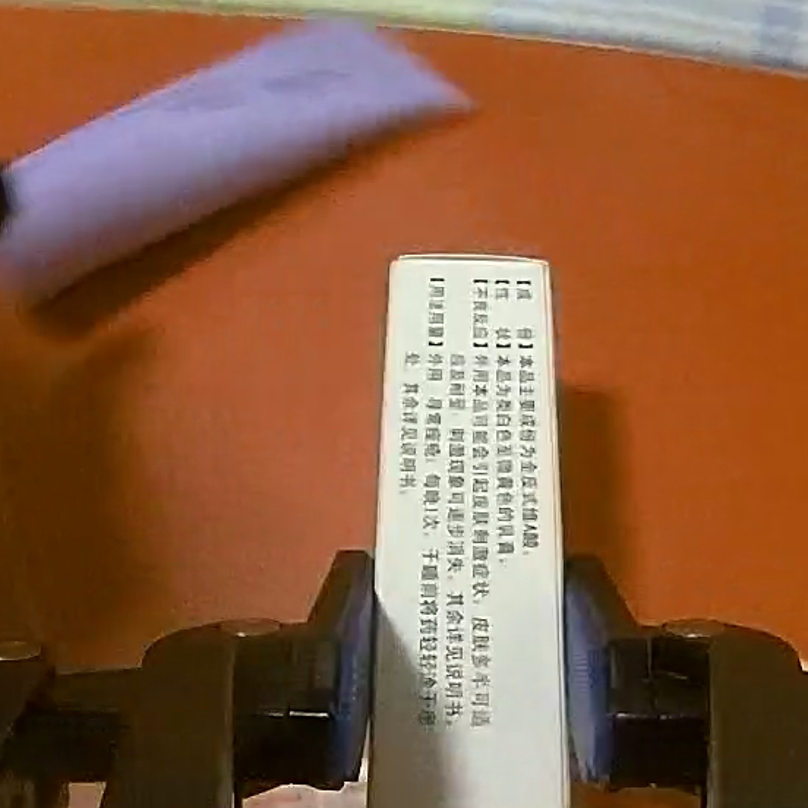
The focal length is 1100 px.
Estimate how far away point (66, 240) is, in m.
0.221
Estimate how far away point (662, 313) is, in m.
0.223
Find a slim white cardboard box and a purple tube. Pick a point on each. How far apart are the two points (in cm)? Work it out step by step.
Slim white cardboard box: pixel (466, 789), depth ≈ 11.5 cm
Purple tube: pixel (319, 88), depth ≈ 25.2 cm
Offset in the image plane ≈ 11.2 cm
Depth offset = 25.2 - 11.5 = 13.7 cm
Straight-line distance = √(offset in the image plane² + depth offset²) = √(11.2² + 13.7²) = 17.7 cm
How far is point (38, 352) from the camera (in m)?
0.223
